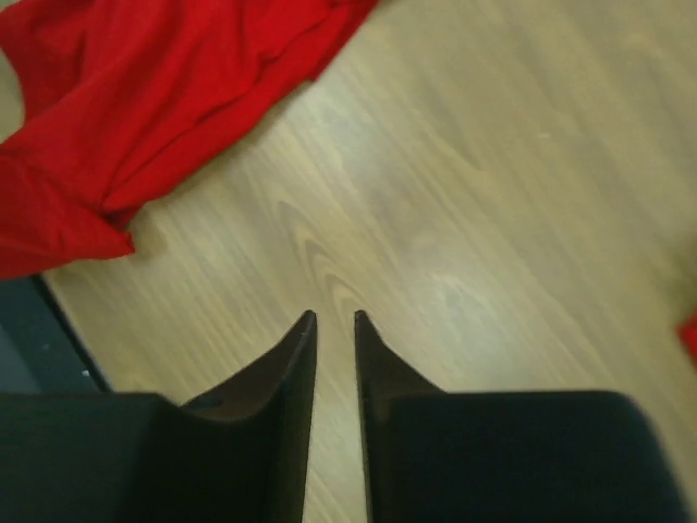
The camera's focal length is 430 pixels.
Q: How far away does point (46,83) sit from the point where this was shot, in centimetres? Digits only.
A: 31
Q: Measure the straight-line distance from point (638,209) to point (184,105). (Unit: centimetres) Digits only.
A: 34
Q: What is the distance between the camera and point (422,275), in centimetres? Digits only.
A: 32
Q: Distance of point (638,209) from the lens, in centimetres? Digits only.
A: 32
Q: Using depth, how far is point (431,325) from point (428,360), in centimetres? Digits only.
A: 3
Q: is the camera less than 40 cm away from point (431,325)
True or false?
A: True
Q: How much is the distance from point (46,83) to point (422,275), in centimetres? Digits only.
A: 31
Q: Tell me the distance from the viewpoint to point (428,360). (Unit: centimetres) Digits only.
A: 32
